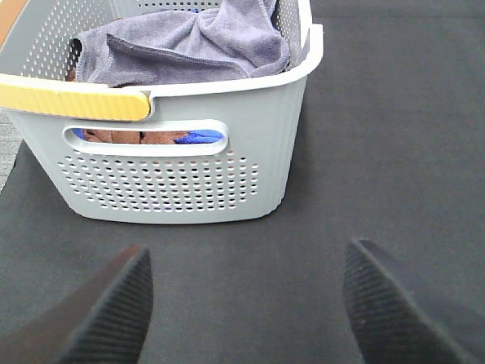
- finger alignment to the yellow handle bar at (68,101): 0.114 m to the left, 0.017 m up
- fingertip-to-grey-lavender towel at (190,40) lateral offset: 0.061 m to the left
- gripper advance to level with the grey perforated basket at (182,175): 0.213 m
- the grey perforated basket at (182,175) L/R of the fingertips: left
